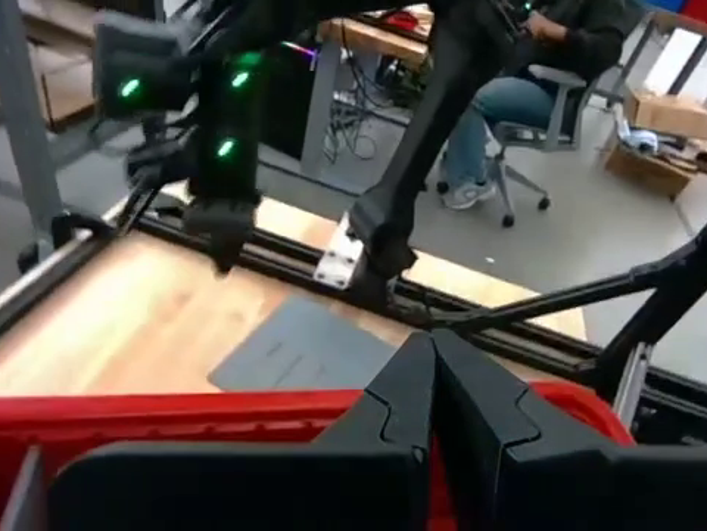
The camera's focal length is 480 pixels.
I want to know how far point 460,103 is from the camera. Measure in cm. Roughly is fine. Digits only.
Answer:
51
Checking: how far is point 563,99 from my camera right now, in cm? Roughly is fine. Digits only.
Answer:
181
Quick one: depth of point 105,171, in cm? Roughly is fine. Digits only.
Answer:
193
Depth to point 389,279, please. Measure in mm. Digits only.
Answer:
637
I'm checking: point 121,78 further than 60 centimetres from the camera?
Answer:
No
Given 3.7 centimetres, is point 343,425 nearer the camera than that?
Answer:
No
